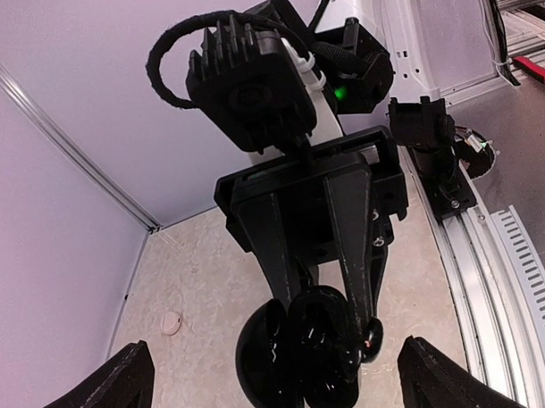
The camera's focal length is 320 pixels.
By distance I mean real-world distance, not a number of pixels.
Point (29, 342) is how far from point (96, 211)? Roughly is fine.

around 40 centimetres

Based on this photo, what's the distance between point (19, 369) and point (199, 384)? Roughly is fine.

around 40 centimetres

Tell me the distance from the viewpoint to point (3, 281). Roughly is fine.

around 48 centimetres

Find the distance between point (8, 231) and the camera. Roughly is fine.

around 52 centimetres

If you stretched a string from point (475, 25) straight to point (3, 281), how long would it be? Roughly is fine.

around 110 centimetres

Where along the depth axis is point (96, 211), counting from the camera? Roughly is fine.

around 77 centimetres

How far back from the lens is point (29, 342)? Roughly is fine.

around 48 centimetres

Range to point (199, 384)? Roughly is fine.

around 45 centimetres

